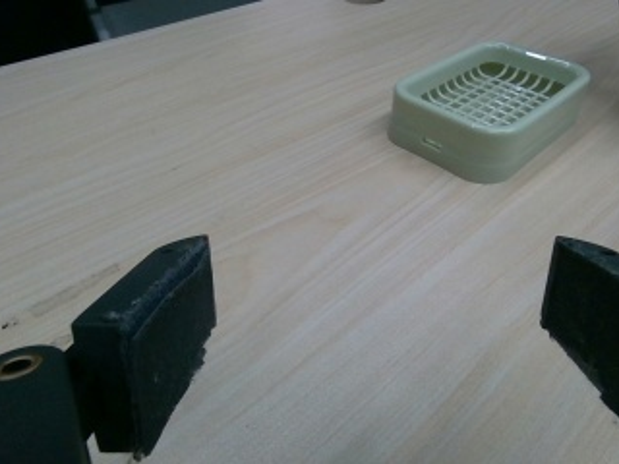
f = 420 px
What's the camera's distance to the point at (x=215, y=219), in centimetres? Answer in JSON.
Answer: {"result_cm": 23.3}
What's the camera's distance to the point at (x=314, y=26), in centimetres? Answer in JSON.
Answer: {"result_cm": 43.4}
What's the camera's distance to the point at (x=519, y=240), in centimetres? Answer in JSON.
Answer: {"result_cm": 20.7}
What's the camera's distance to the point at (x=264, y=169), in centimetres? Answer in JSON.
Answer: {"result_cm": 26.3}
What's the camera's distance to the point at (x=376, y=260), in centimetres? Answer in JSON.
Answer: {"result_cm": 20.5}
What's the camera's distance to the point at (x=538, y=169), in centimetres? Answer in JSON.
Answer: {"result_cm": 24.8}
